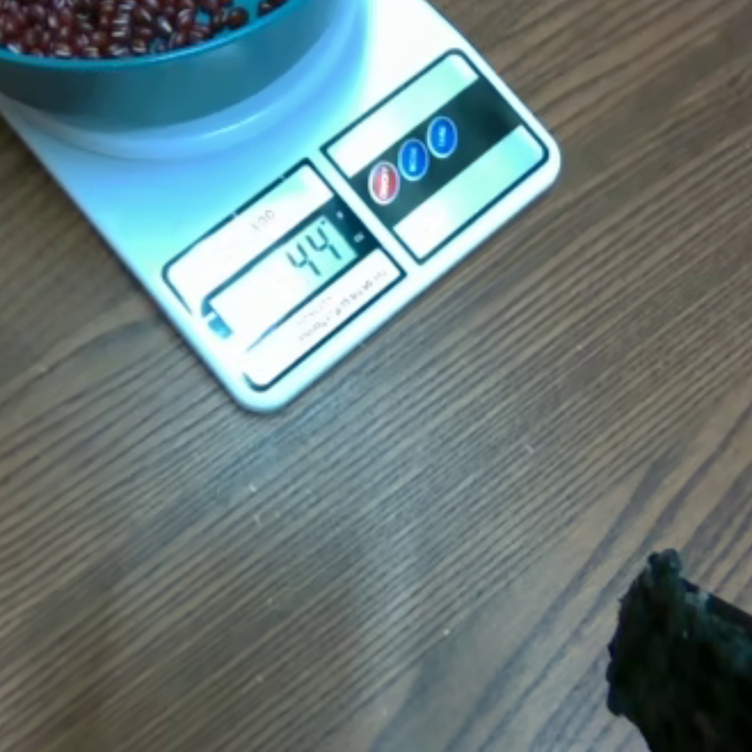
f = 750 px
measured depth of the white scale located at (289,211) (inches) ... 10
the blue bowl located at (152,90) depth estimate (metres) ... 0.21
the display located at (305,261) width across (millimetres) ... 20
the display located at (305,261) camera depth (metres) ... 0.26
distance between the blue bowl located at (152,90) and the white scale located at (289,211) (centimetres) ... 7
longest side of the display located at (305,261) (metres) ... 0.05
